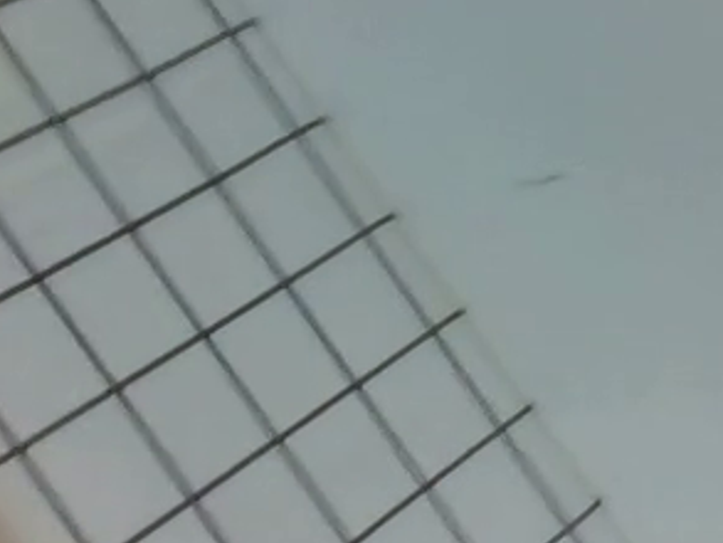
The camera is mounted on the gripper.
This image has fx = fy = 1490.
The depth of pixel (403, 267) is 62 cm.
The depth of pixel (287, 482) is 57 cm.
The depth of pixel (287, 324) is 60 cm.
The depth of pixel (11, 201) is 57 cm.
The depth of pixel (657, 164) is 49 cm.
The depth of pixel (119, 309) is 57 cm.
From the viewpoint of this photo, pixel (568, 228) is 54 cm away.
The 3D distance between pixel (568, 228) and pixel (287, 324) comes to 12 cm.
